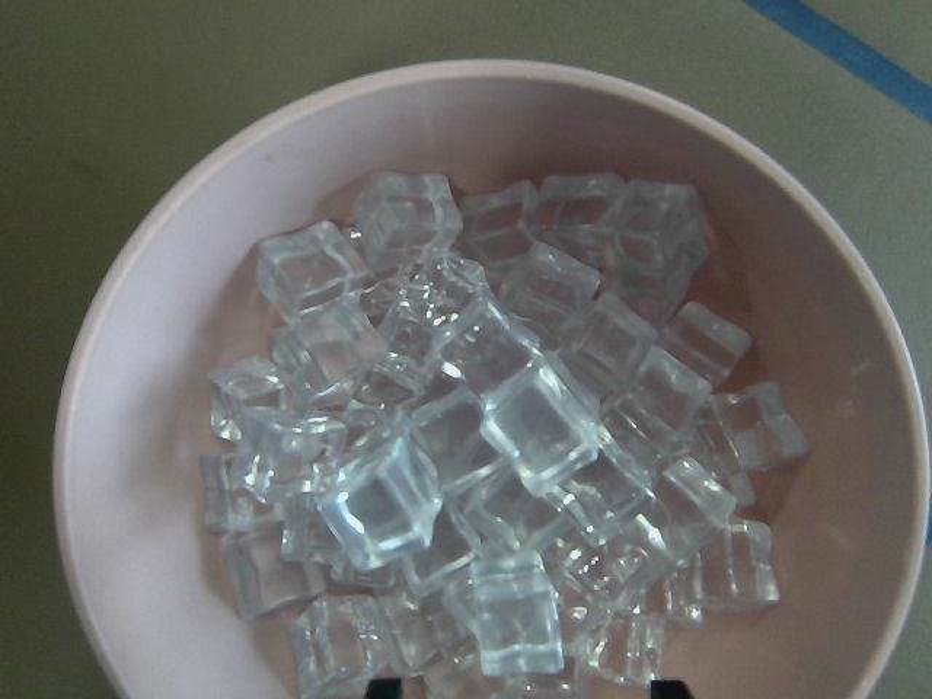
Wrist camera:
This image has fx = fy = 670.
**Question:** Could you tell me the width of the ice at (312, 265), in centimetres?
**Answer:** 2.9 centimetres

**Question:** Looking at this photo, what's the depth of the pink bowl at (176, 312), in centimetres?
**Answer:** 17.7 centimetres

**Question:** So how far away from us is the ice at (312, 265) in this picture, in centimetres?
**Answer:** 19.5 centimetres

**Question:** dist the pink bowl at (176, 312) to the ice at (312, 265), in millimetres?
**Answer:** 39 millimetres

